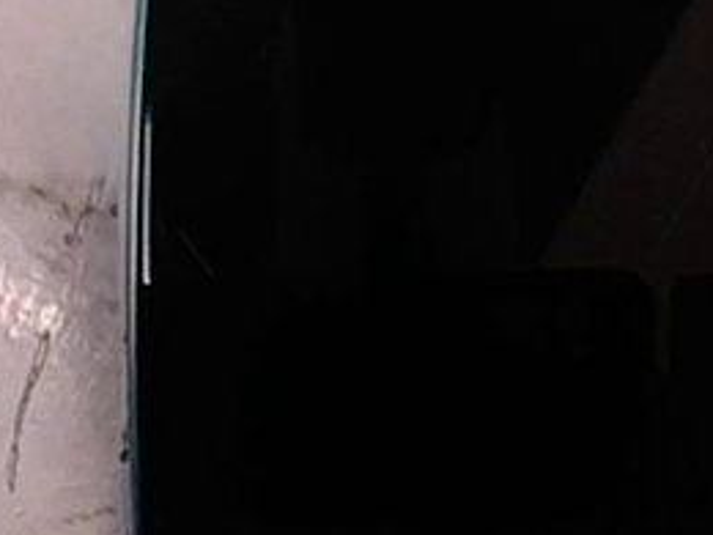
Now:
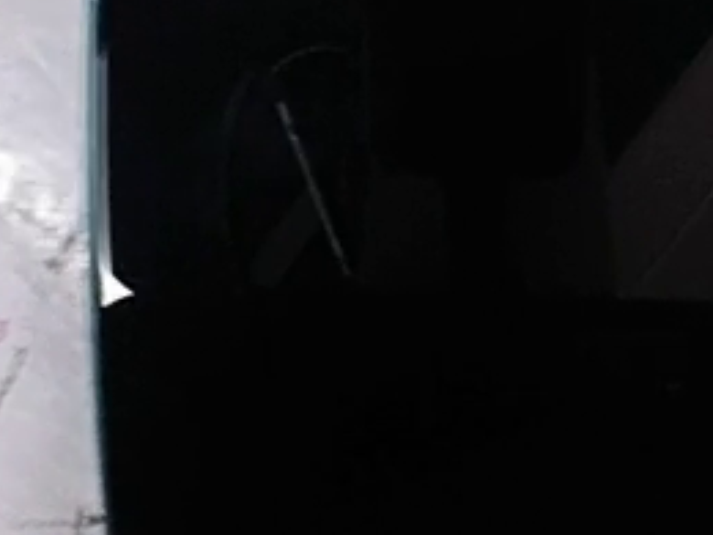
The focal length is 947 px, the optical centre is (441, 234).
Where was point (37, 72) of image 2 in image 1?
[33, 48]
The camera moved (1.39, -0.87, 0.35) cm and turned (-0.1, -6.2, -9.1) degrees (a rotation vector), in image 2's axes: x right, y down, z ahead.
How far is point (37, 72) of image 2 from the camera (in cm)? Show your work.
Match in image 1: (33, 48)
Lens distortion: too large to triangulate
Depth by eye ≈ 9.6 cm
